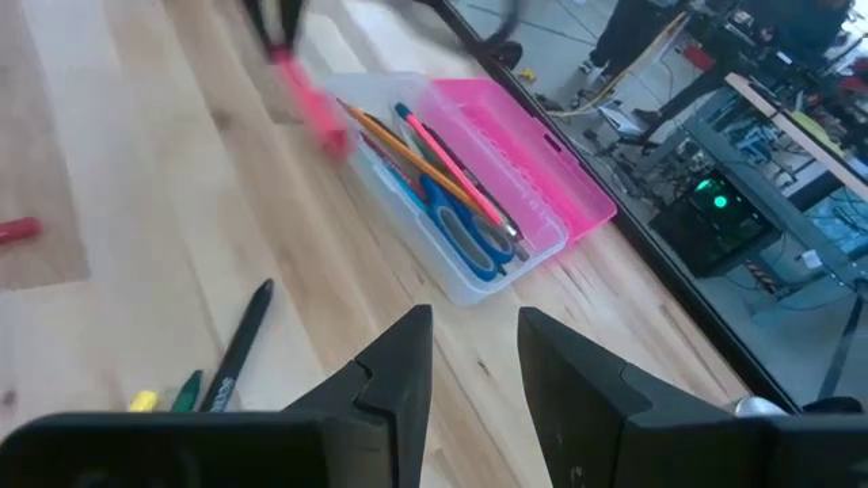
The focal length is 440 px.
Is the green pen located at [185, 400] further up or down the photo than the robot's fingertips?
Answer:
Down
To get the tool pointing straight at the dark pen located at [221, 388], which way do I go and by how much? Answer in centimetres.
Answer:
left 10.9 and down 7.6
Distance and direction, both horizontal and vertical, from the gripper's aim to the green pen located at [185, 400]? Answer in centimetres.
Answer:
left 12.2 and down 7.7
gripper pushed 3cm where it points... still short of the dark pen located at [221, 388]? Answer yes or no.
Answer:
Yes
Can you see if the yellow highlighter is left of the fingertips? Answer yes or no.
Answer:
Yes
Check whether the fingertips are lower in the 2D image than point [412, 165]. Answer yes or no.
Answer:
Yes
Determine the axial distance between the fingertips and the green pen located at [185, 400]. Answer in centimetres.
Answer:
6.3
